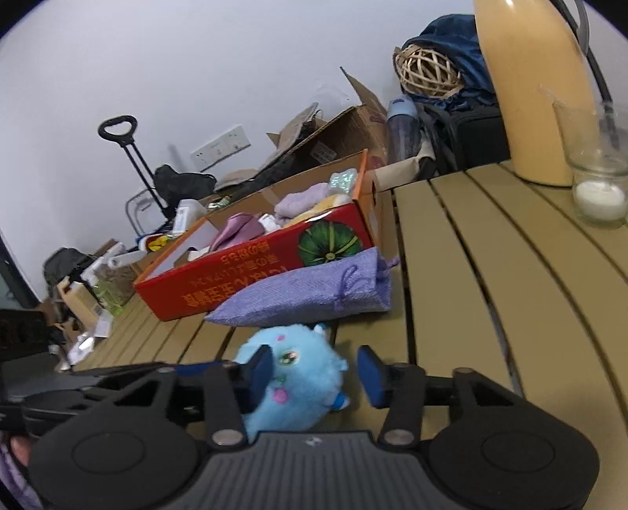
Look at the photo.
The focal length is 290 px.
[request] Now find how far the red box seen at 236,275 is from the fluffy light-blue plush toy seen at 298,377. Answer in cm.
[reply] ~18.6 centimeters.
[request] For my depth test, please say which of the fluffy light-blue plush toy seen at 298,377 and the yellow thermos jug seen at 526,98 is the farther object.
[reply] The yellow thermos jug.
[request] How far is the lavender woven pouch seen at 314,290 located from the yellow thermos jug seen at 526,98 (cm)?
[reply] ~30.4 centimeters.
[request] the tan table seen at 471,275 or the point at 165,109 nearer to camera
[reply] The tan table seen at 471,275.
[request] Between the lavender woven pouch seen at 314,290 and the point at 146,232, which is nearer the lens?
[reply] The lavender woven pouch seen at 314,290.
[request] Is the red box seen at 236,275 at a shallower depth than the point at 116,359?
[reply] Yep.
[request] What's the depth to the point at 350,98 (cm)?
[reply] ~75.9 centimeters.
